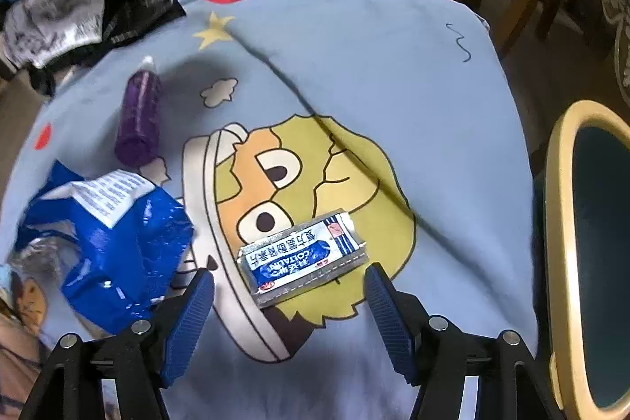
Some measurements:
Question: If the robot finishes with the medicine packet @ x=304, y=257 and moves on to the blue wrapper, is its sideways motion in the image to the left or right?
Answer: left

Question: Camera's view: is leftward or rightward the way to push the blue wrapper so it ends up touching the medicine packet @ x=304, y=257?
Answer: rightward

